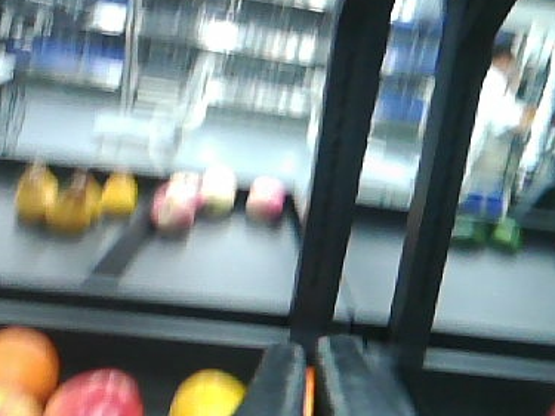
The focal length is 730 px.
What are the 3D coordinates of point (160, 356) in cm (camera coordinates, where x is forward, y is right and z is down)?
(86.1, -13.5, 17.2)

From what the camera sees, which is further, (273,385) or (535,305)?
(535,305)

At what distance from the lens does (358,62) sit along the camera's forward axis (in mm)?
821

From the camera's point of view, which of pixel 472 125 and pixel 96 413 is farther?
pixel 472 125

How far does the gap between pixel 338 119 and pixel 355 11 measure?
0.120 metres

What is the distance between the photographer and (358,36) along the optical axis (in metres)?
0.813

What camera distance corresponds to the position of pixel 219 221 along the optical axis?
156.4 centimetres

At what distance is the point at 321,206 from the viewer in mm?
857

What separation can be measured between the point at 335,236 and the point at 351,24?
0.245 m

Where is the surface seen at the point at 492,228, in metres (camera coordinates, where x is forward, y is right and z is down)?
(1.667, 0.494, 0.048)

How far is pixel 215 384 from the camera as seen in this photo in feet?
2.403

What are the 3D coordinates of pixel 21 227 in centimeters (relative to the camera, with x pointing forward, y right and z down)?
(132.7, -45.1, 3.4)

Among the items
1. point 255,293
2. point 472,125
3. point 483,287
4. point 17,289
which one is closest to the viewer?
point 472,125

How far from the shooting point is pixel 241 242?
144.4cm

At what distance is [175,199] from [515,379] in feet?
2.475

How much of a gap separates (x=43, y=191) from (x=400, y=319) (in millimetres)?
743

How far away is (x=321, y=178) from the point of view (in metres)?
0.844

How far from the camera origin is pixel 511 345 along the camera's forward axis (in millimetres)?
984

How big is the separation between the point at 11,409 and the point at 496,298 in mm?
923

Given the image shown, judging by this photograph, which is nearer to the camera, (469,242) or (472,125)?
(472,125)

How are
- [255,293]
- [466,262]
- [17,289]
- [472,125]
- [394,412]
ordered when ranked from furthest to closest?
1. [466,262]
2. [255,293]
3. [17,289]
4. [472,125]
5. [394,412]

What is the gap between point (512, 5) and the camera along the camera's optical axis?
761 millimetres

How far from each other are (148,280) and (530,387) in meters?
0.600
